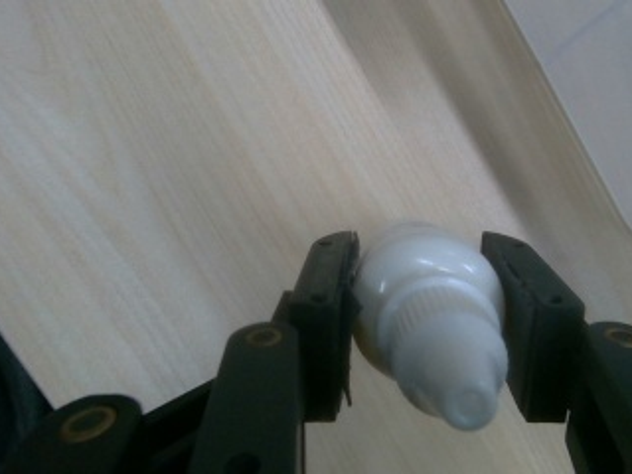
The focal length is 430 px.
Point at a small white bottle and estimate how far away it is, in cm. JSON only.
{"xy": [433, 320], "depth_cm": 7.1}
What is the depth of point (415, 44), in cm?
15.0
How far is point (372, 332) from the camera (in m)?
0.081
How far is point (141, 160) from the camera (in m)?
0.146
